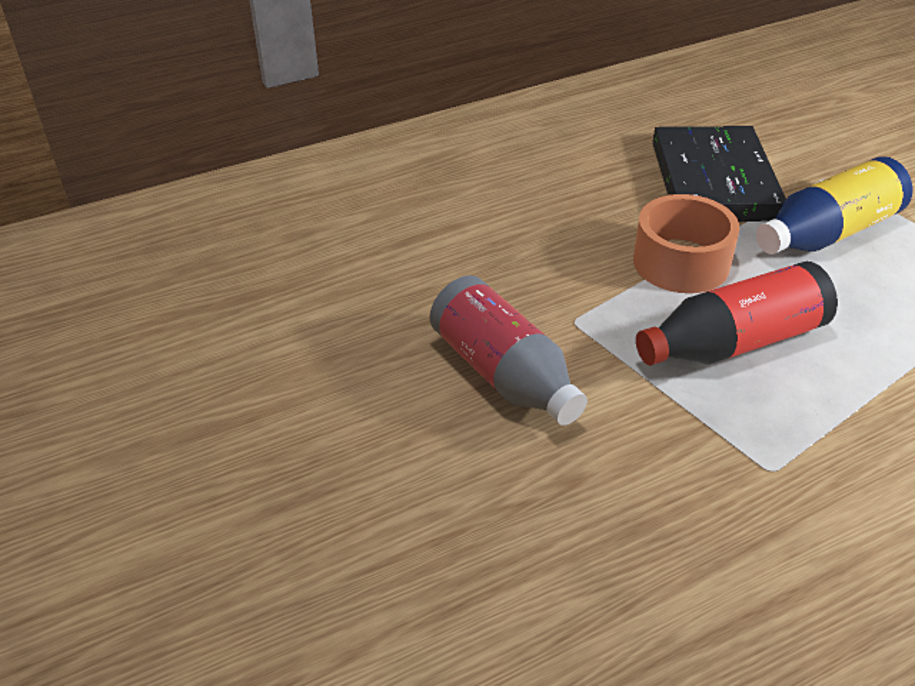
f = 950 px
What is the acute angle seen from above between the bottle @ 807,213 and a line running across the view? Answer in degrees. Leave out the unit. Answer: 32
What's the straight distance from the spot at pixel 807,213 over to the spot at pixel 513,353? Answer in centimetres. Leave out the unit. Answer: 34.1
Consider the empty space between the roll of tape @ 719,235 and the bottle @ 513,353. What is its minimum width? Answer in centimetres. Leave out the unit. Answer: 15.4
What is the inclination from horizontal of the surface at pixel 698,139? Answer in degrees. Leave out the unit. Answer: 0
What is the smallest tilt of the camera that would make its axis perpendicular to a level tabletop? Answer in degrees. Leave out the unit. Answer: 47
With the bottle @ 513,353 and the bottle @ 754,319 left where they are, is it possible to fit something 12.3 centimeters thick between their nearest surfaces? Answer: no
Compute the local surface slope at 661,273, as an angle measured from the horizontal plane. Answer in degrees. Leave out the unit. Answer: 90
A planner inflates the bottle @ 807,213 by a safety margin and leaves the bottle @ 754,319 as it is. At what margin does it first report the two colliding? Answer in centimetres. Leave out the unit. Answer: 4.0
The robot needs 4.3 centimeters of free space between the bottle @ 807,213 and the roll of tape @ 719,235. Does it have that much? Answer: no
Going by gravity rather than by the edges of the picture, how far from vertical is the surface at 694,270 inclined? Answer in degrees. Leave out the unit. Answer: 0
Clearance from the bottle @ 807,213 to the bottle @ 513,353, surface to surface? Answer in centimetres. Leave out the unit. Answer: 26.0
